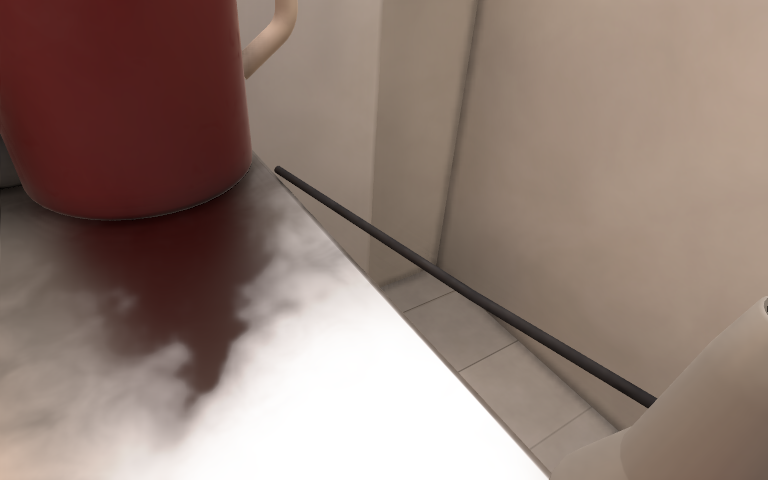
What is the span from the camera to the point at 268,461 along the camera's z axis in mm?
362

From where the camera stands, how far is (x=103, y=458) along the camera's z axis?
14.04 inches

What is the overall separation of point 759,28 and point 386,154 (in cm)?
91.2

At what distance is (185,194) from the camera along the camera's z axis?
1.991 ft

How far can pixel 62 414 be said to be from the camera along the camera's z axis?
15.08 inches

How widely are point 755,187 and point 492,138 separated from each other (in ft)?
2.29

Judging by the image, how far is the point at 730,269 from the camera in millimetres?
1008

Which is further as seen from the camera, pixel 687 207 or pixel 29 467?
pixel 687 207

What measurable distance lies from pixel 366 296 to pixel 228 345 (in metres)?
0.14

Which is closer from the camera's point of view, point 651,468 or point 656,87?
point 651,468

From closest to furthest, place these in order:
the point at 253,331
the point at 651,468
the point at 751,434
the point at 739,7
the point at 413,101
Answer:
the point at 751,434 → the point at 651,468 → the point at 253,331 → the point at 739,7 → the point at 413,101

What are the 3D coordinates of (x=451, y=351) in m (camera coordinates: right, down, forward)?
(0.218, 0.360, 1.579)

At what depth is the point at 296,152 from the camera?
101.4 cm

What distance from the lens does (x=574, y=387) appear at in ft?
4.85

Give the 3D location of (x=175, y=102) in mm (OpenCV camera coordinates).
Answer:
(-232, -153, 545)

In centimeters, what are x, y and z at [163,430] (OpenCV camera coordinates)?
(-17.0, 14.7, 37.7)

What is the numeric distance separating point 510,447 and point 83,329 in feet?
1.29

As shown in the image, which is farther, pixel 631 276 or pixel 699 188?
pixel 631 276

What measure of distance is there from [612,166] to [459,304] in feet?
2.53

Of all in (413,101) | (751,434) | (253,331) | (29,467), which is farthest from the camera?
(413,101)

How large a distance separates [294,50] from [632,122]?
753 mm

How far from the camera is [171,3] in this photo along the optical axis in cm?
49.6

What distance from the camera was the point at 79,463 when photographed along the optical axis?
353 millimetres
